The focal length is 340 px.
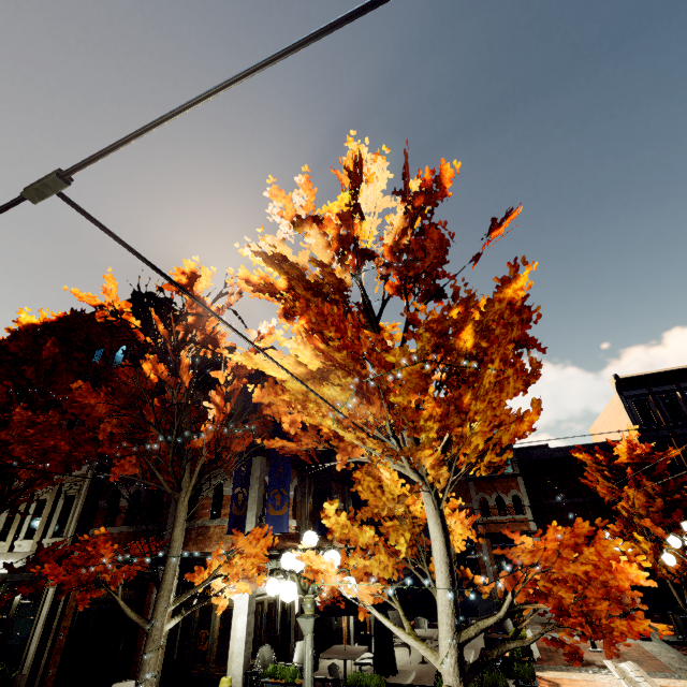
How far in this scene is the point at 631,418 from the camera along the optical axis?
2408 centimetres

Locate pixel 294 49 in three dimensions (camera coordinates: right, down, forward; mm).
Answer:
(-171, -1027, 1201)

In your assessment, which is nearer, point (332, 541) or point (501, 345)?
point (501, 345)

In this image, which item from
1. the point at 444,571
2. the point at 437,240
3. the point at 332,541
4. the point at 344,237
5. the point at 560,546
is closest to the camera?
the point at 560,546

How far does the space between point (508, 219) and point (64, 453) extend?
30.3 ft

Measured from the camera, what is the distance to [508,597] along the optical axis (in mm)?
3990

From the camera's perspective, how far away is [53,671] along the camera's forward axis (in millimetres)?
10156

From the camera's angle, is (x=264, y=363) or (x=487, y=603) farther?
(x=487, y=603)

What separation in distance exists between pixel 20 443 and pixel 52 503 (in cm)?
640

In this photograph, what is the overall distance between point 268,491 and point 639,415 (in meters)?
26.8

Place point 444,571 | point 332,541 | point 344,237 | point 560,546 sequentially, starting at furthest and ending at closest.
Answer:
point 332,541 → point 344,237 → point 444,571 → point 560,546

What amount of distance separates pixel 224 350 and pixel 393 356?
7.96ft

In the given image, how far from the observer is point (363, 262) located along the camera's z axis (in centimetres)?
613

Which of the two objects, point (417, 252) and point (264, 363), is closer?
point (264, 363)

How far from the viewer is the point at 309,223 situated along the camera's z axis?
5.37 meters

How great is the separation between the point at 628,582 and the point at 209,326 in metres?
9.10

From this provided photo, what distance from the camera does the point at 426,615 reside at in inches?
361

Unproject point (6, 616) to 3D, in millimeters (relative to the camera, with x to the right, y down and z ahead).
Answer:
(-11167, 9065, 11398)

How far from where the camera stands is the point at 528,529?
20.7 metres

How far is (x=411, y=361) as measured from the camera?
3992 mm

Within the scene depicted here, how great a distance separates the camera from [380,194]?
6309mm

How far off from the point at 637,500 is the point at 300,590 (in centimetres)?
1720

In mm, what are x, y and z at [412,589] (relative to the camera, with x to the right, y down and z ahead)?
(2398, 8533, 11898)
